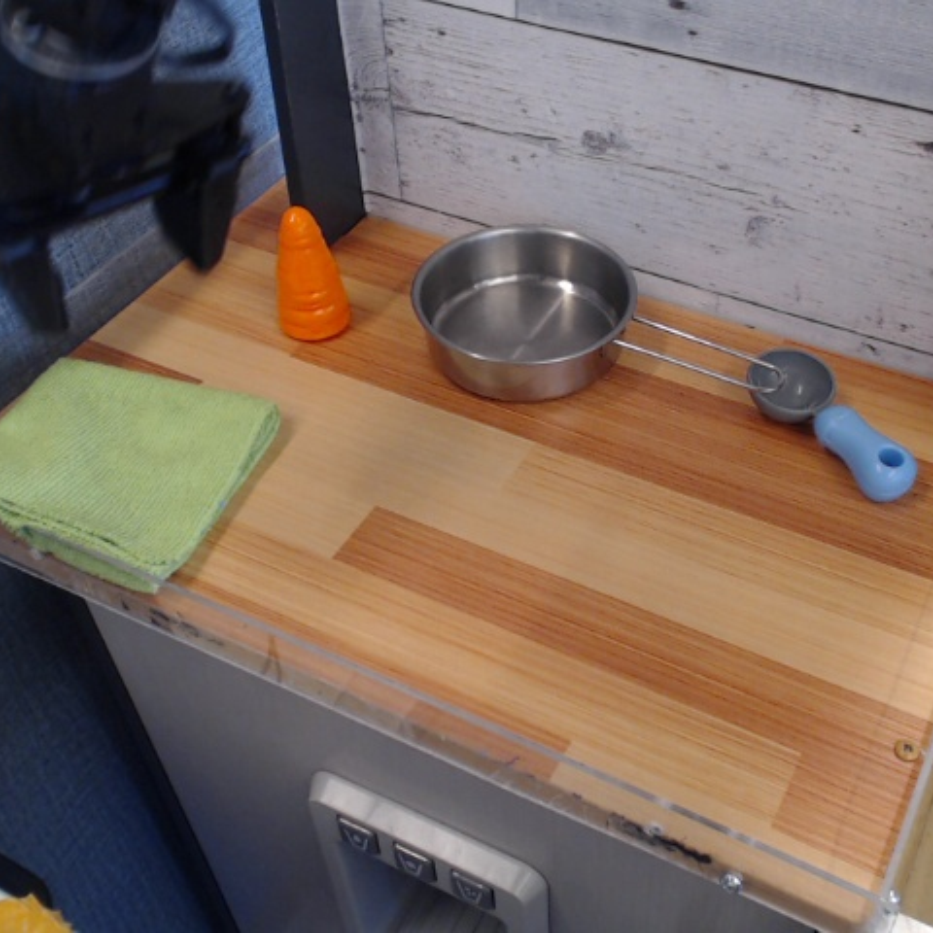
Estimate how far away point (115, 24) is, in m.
0.305
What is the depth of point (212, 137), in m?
0.380
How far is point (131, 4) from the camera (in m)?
0.307
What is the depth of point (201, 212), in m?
0.391
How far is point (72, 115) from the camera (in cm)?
32.4
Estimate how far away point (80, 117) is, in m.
0.326
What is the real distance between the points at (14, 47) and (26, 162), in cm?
4.5
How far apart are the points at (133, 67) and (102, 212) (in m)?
0.070
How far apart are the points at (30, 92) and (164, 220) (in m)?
0.089
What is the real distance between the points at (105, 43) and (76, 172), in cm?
4.9
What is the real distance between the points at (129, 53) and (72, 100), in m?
0.021
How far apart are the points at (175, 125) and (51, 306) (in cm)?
7.0
